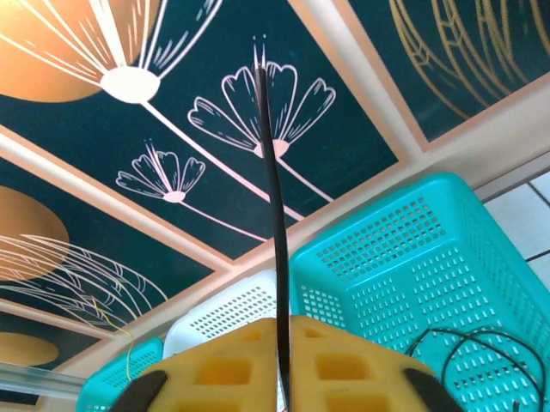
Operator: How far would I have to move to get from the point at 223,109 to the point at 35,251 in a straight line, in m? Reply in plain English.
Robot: The direct distance between the point at 223,109 and the point at 35,251 works out to 0.38 metres.
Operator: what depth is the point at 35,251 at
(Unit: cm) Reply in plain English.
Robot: The distance from the camera to the point at 35,251 is 51 centimetres.
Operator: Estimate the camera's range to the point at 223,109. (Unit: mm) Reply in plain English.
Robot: Along the camera's viewing axis, the point at 223,109 is 377 millimetres out.
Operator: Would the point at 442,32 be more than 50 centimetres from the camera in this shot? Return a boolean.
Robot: False
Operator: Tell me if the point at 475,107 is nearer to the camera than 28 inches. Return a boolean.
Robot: True
